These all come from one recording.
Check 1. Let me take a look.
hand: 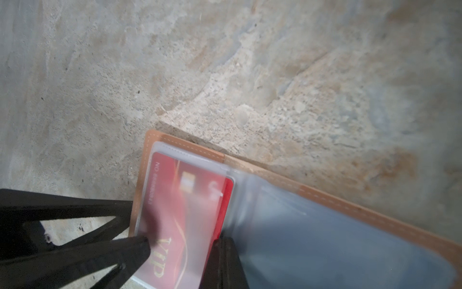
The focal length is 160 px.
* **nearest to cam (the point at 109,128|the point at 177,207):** point at 177,207
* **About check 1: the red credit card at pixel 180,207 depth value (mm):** 101
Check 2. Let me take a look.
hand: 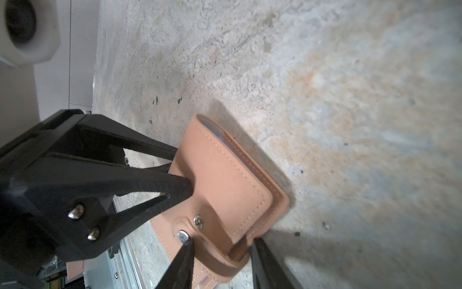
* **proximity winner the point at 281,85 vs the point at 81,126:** point at 281,85
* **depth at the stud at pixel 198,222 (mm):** 105
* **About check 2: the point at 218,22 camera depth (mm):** 115
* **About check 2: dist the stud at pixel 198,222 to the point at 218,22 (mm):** 129
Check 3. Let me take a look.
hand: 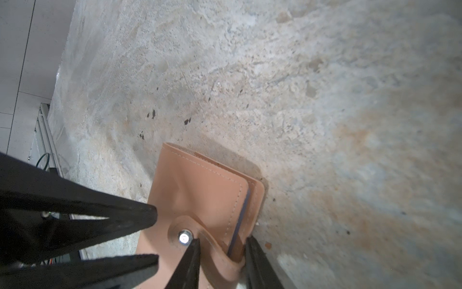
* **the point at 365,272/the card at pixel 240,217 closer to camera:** point at 365,272
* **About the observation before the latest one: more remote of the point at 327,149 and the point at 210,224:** point at 210,224
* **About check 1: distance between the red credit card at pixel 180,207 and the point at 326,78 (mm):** 103
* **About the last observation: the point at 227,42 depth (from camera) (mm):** 116
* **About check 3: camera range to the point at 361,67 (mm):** 74
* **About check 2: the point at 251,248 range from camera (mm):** 90
